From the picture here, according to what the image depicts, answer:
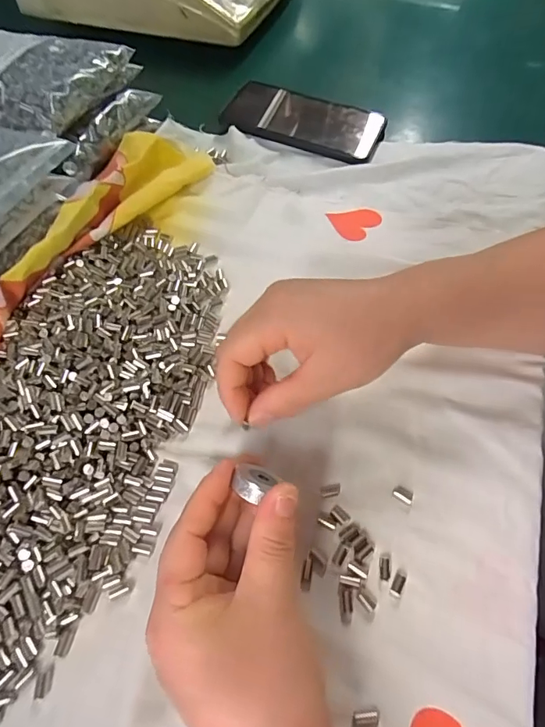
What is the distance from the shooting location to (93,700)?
0.238 metres

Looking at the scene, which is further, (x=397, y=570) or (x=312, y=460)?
(x=312, y=460)

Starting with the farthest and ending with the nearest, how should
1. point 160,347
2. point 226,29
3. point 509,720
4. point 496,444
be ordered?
point 226,29
point 160,347
point 496,444
point 509,720

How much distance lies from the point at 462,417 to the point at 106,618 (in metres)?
0.237

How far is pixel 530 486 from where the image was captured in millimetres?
280

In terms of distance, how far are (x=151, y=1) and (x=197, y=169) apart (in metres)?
0.289

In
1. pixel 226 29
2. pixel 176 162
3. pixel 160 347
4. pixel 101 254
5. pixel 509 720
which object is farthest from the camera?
pixel 226 29

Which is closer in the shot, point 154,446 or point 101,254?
point 154,446

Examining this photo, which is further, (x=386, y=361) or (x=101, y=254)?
(x=101, y=254)

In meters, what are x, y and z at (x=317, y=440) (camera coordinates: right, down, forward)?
(0.028, 0.047, 0.298)

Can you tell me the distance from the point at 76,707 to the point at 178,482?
112mm

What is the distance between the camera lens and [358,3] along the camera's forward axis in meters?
0.657

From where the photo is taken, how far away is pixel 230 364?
236 millimetres

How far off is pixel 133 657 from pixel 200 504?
0.306 ft

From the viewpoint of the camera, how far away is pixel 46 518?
0.885 ft

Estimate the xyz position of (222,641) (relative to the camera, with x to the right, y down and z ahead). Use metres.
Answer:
(-0.019, 0.107, 0.190)

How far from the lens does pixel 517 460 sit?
0.941 ft

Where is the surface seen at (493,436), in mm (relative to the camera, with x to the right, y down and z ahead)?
(139, 44, 295)

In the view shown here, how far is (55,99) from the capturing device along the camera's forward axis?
1.134 feet

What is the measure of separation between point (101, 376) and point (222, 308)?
10.2 centimetres

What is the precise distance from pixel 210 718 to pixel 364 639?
0.095 m

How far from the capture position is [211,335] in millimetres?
340

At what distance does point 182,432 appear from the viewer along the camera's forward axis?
0.304 m
